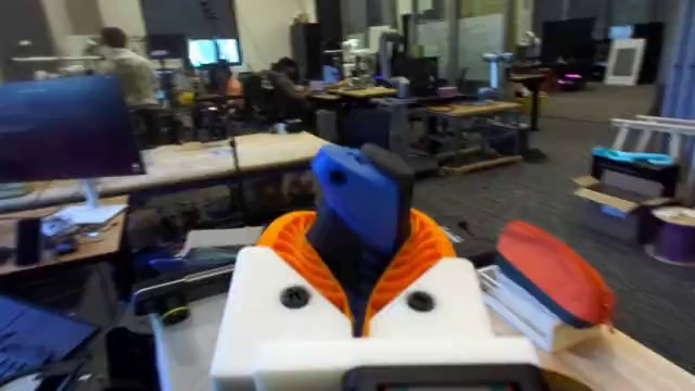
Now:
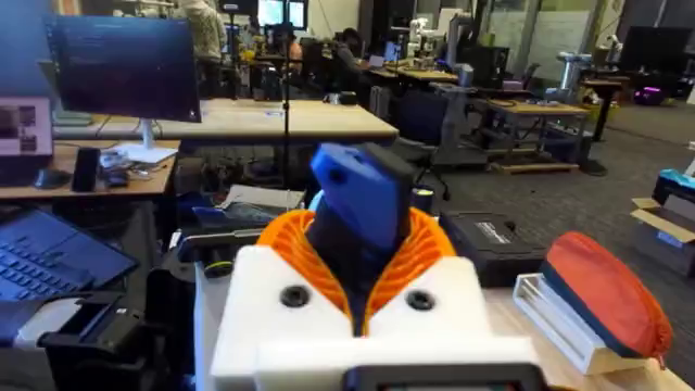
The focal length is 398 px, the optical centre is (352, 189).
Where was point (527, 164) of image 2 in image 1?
[475, 162]
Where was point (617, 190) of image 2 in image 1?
[559, 173]
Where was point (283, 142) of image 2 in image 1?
[237, 179]
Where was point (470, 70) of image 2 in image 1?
[407, 81]
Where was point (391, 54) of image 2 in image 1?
[329, 77]
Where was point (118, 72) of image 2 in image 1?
[50, 135]
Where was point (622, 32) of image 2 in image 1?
[537, 28]
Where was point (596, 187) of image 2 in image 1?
[541, 173]
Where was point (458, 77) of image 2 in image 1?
[397, 90]
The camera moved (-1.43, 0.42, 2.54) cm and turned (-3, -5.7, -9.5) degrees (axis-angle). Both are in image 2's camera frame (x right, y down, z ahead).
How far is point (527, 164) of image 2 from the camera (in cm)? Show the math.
In image 1: (475, 162)
Lens distortion: small
Corrected for the turn = (475, 162) rotated by (3, 5.7, 9.5) degrees = (525, 165)
Disparity in x = 525 − 527 = -2 px, too small to triangulate
Depth ≈ 449.6 cm
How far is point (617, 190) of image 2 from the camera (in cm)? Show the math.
In image 1: (559, 173)
Lens distortion: small
Corrected for the turn = (559, 173) rotated by (3, 5.7, 9.5) degrees = (614, 191)
Disparity in x = 614 − 617 = -3 px, too small to triangulate
Depth ≈ 415.1 cm
